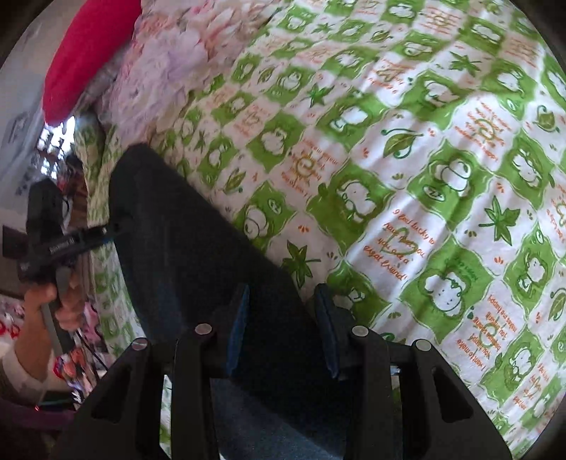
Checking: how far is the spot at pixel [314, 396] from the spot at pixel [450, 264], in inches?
roughly 3.9 in

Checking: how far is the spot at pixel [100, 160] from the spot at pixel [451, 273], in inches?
roughly 25.3 in

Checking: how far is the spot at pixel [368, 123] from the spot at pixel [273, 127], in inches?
roughly 3.0 in

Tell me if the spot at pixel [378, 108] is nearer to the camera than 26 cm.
yes

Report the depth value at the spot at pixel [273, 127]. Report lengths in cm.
roughly 15.9 cm

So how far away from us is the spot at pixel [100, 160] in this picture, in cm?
roughly 37.6 cm

